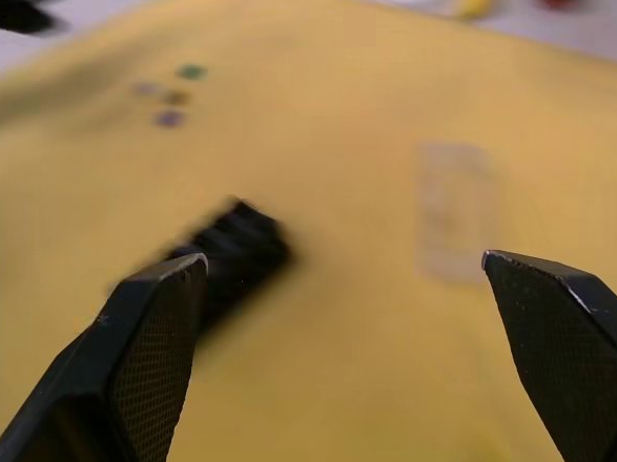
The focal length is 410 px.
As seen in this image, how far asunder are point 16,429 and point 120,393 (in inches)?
0.50

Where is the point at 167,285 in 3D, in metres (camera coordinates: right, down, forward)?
(-0.026, 0.010, 0.077)

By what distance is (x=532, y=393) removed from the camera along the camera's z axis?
3.20 inches

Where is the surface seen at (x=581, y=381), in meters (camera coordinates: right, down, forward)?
(0.044, 0.024, 0.066)

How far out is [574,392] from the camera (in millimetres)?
68

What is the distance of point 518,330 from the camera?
8.7 centimetres

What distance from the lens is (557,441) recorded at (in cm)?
7.3

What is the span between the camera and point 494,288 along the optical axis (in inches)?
3.93

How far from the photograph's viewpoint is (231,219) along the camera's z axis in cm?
22.5

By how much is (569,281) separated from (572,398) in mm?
19

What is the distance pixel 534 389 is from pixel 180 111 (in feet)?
1.154

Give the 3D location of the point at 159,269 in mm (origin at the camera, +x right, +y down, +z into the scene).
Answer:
(-31, 8, 85)

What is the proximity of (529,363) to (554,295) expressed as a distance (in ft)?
0.057

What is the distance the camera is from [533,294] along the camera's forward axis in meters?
0.081

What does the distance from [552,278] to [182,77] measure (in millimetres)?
404

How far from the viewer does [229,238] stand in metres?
0.217

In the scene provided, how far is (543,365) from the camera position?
77 mm
